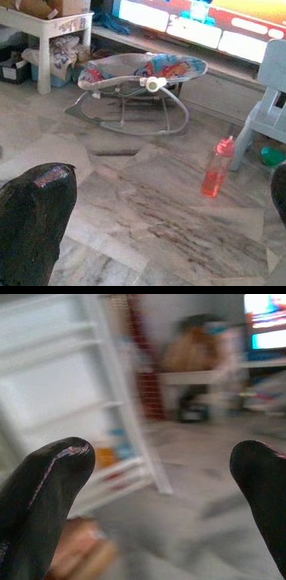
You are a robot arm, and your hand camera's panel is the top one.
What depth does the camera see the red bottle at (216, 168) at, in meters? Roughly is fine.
1.25 meters
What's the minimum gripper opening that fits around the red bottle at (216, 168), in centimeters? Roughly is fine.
8 centimeters
